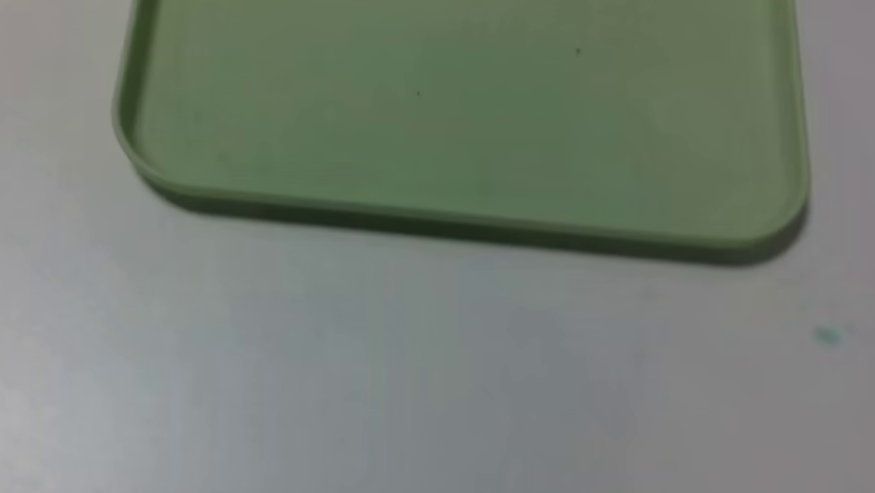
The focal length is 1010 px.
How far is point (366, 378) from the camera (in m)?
0.356
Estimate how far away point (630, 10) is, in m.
0.416
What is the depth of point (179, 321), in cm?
36.0
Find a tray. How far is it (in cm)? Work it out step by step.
Position in the image: (590, 92)
Endpoints: (117, 99), (800, 99)
Apparent size = 800 - 117 = 683 px
Physical size ~ 26.3 cm
Depth = focal length * physical size / apparent size = 1010 * 26.3 / 683 = 38.9 cm
